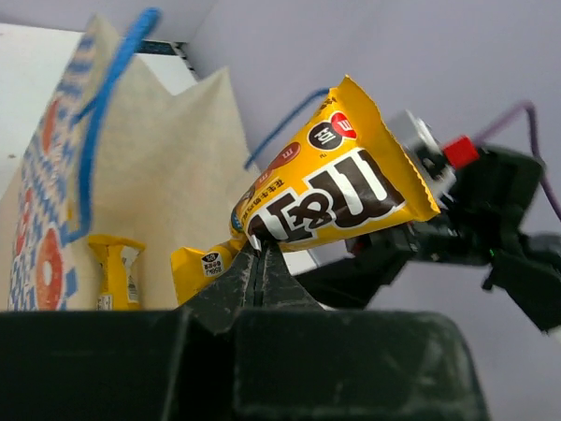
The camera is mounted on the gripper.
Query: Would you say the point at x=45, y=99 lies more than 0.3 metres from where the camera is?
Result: Yes.
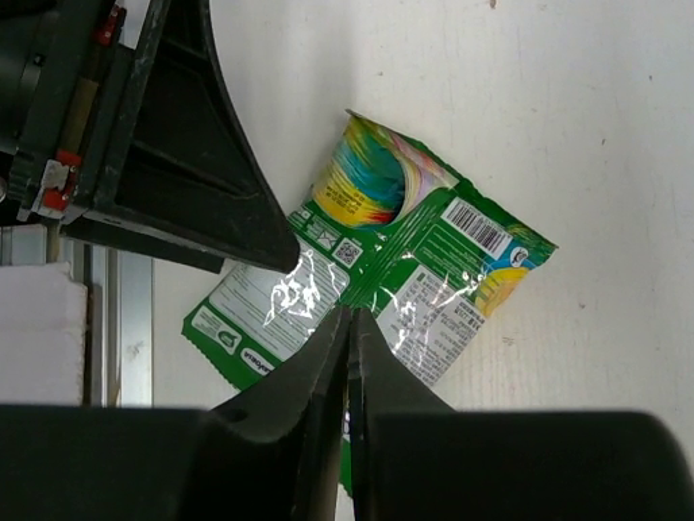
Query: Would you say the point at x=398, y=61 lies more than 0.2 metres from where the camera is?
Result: Yes.
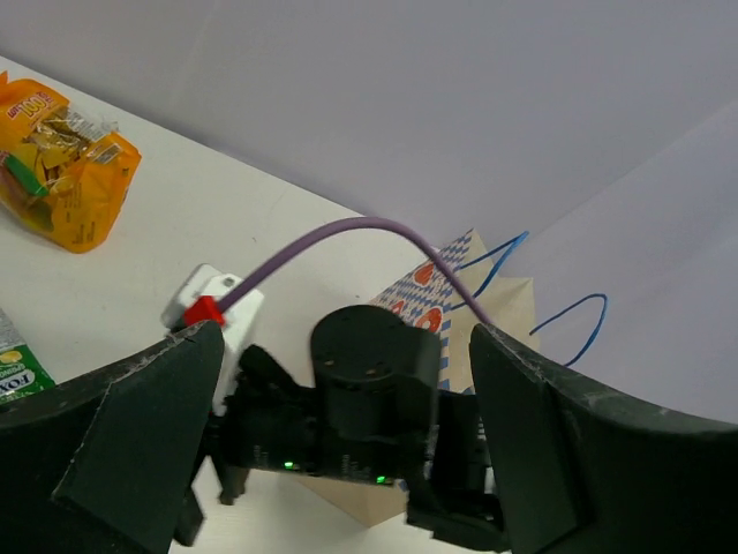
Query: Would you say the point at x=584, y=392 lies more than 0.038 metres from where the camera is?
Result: Yes.
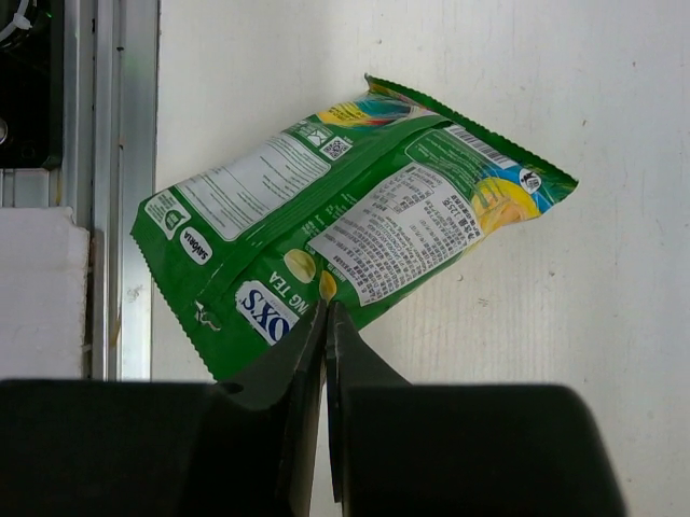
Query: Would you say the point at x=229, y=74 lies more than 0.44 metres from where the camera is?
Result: No.
